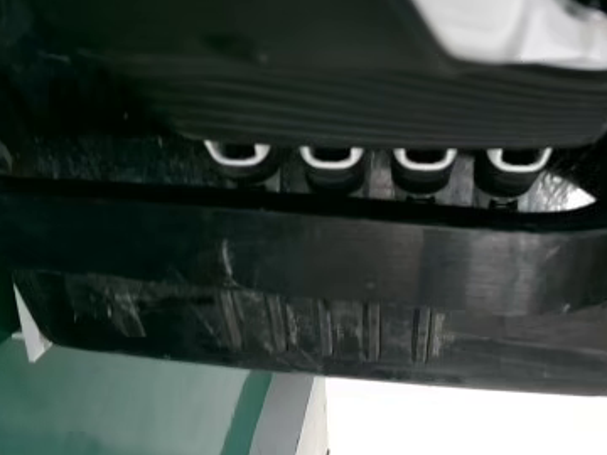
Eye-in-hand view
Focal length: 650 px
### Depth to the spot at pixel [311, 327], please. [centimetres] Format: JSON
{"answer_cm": 22.6}

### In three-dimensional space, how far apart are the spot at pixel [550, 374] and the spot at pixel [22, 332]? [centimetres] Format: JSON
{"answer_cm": 22.5}

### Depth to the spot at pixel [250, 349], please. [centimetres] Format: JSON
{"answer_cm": 24.1}

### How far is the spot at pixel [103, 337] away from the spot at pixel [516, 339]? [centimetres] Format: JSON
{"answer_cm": 15.8}

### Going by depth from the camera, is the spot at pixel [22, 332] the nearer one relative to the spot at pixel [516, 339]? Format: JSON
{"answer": false}

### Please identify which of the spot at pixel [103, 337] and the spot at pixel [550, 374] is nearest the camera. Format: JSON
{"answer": "spot at pixel [550, 374]"}

